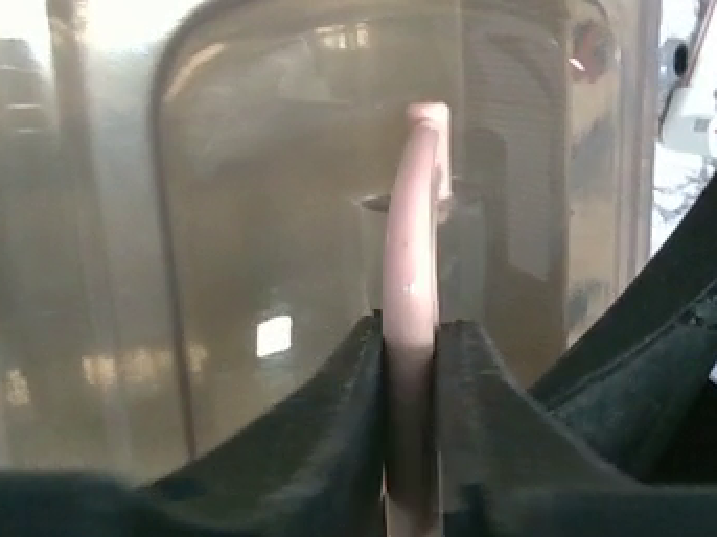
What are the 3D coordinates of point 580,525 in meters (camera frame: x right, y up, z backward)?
(0.009, -0.010, -0.032)

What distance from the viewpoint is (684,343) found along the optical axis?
17.6cm

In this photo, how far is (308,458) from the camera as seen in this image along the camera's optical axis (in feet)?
0.28

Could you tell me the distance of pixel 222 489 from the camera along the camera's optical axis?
0.251 feet

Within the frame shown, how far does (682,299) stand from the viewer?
0.582 ft

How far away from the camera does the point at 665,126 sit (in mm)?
620

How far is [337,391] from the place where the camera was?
0.10 m

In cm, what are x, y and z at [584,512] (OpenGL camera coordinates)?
(0.9, -1.0, -3.3)

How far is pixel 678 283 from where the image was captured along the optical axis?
0.18 meters

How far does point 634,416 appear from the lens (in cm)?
17.9

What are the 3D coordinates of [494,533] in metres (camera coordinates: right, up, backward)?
(0.006, -0.011, -0.033)

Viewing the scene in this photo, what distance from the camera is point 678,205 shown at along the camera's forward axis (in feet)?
2.20
